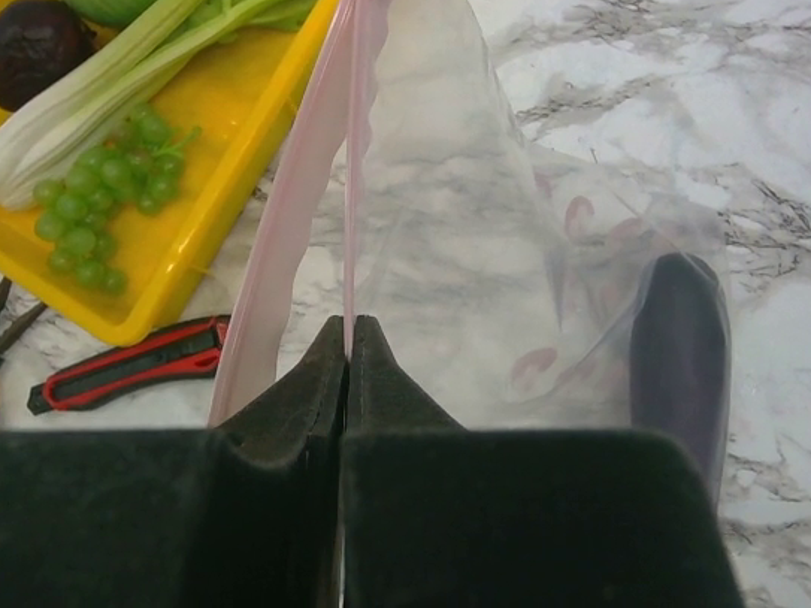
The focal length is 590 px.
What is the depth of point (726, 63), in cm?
37.7
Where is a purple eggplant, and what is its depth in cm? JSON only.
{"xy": [677, 341], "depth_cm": 32.8}
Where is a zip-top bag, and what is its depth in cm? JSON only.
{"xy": [495, 221], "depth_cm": 38.1}
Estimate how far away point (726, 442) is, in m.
0.32
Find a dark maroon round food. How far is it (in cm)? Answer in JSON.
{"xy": [33, 48], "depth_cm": 39.4}
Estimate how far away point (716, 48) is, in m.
0.38
